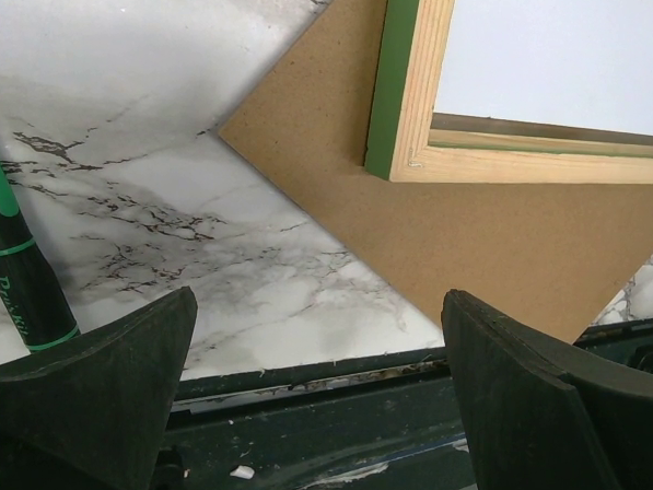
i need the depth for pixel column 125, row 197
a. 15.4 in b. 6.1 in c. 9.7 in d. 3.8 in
b
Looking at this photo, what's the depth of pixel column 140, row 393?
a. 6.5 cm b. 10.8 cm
b
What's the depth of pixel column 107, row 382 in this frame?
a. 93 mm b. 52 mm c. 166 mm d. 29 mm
a
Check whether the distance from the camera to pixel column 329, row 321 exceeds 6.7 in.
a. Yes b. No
a
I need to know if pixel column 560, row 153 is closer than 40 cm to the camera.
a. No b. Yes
b
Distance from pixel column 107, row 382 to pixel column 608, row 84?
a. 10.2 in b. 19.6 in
a
